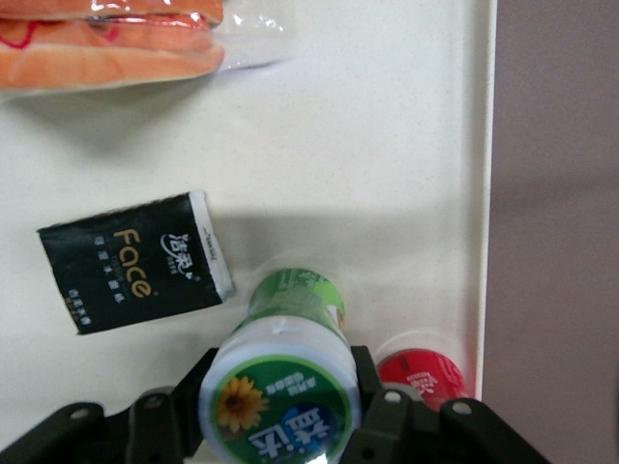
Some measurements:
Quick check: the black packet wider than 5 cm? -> Yes.
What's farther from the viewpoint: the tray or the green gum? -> The tray.
